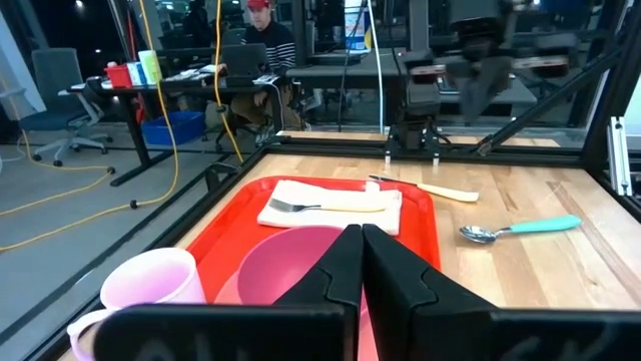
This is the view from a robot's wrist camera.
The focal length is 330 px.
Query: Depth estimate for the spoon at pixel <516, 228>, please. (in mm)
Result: 496 millimetres
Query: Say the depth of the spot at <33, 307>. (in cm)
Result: 159.6 centimetres
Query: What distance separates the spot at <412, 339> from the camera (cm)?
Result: 5.9 centimetres
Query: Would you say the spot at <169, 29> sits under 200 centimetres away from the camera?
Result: no
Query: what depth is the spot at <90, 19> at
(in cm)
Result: 364.4 centimetres
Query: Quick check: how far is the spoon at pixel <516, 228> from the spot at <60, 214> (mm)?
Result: 2978 millimetres
